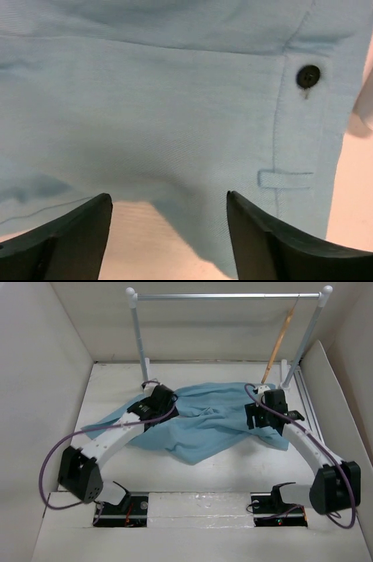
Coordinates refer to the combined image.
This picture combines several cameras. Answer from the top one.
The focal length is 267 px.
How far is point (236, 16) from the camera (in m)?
0.209
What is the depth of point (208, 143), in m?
0.230
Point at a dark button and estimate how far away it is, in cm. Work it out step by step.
Location: (308, 75)
Edges: (298, 86), (317, 67)
Size in pixels = √((317 − 298)² + (86 − 67)²) = 27 px
Actual size ≈ 2.1 cm
Depth = focal length × actual size ÷ size in pixels = 267 × 2.1 ÷ 27 = 20.8 cm
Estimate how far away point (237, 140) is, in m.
0.231
